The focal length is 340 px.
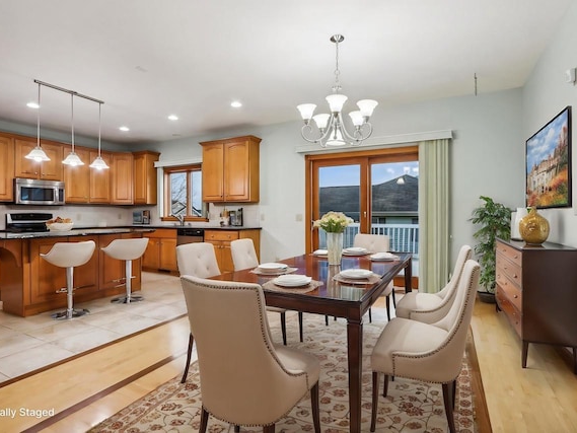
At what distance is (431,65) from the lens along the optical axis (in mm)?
3447

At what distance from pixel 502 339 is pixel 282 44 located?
3275mm

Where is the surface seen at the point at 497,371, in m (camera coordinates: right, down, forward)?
(1.50, 1.11, 2.44)

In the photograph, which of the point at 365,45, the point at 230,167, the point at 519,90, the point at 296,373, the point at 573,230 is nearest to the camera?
the point at 296,373

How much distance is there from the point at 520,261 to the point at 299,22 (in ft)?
8.09

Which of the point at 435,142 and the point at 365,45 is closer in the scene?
the point at 365,45

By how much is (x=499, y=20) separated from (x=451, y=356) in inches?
102

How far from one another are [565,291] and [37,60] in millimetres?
4903

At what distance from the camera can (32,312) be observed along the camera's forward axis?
3636 mm

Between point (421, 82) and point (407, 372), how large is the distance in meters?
3.34

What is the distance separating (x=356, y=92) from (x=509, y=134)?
1.92m

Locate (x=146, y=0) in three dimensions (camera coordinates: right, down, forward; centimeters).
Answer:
(-101, -153, 238)

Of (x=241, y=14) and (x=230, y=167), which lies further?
(x=230, y=167)

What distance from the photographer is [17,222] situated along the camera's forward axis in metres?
5.48

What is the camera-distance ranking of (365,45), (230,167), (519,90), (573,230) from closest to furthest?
(573,230)
(365,45)
(519,90)
(230,167)

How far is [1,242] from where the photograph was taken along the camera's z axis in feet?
11.0

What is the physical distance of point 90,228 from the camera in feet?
21.3

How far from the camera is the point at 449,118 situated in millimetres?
4419

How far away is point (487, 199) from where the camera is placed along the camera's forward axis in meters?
4.02

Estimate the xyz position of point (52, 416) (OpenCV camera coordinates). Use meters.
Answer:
(-1.31, 1.10, 1.86)

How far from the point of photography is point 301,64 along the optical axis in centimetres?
339

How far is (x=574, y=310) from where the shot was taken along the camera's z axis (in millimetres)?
2338

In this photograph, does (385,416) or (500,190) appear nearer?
(385,416)
